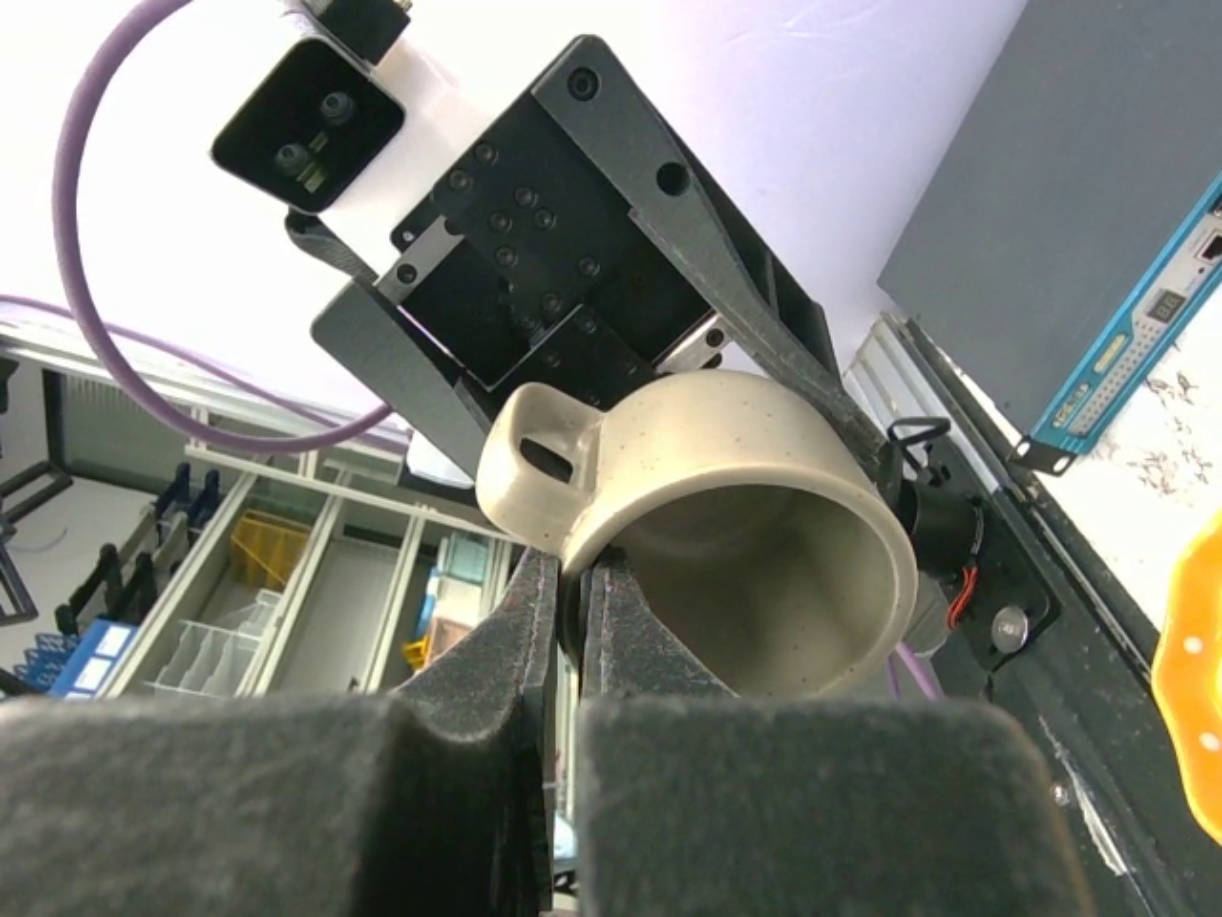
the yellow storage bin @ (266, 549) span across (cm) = 23.9
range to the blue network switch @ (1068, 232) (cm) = 47.6
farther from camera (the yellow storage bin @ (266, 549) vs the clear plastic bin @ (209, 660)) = yellow storage bin
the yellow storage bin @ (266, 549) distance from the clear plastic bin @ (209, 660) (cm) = 48.7
